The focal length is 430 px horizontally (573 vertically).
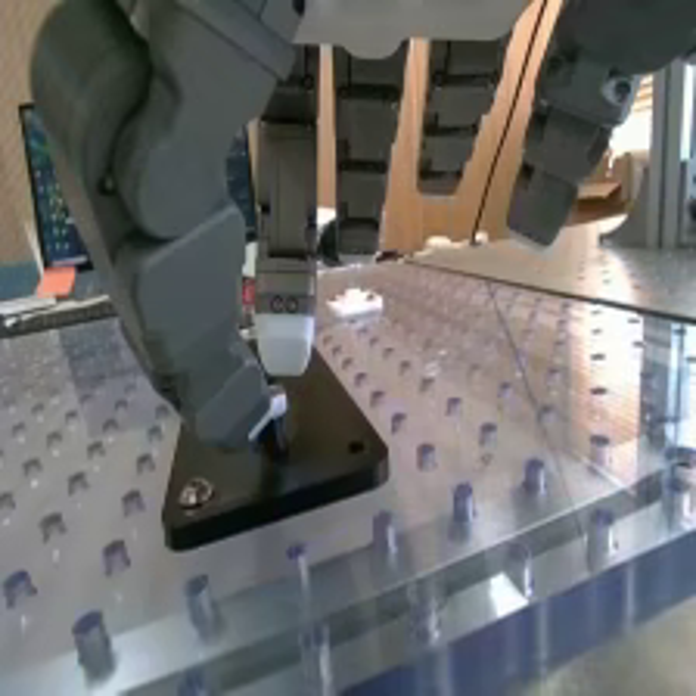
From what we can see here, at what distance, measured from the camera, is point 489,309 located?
11.69 inches

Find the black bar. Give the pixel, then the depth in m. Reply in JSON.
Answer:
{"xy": [318, 452], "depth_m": 0.141}

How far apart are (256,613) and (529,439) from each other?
0.098 meters

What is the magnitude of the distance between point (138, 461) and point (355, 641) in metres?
0.117

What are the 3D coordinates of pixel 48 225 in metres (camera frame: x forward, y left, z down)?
(1.058, 0.763, -0.229)

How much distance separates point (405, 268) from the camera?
51.2 cm

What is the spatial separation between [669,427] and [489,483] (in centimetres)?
6.5

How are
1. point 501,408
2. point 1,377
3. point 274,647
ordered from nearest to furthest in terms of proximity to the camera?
point 274,647, point 501,408, point 1,377

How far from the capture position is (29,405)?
0.253 m

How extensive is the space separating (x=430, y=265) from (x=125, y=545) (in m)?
0.434

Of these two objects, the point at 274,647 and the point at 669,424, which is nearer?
the point at 274,647

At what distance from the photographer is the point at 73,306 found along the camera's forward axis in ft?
3.700

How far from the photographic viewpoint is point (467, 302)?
318 millimetres

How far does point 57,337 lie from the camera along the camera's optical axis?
442mm

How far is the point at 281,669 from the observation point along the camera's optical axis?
8.6 cm

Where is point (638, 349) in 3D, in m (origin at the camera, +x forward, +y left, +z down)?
(0.197, -0.134, 0.001)

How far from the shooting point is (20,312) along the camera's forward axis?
1168 mm

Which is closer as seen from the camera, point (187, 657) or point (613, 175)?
point (187, 657)
